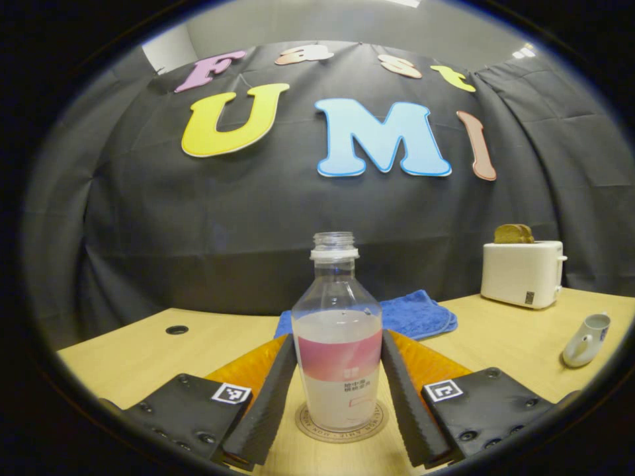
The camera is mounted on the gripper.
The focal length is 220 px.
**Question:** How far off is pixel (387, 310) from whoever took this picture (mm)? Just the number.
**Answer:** 423

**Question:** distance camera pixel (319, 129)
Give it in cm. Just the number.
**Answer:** 50.0

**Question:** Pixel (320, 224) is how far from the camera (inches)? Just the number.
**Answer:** 19.3

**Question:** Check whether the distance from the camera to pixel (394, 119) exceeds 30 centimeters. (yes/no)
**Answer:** yes

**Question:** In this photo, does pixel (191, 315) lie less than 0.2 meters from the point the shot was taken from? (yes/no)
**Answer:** no

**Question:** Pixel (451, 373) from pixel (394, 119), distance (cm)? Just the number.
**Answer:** 65.2

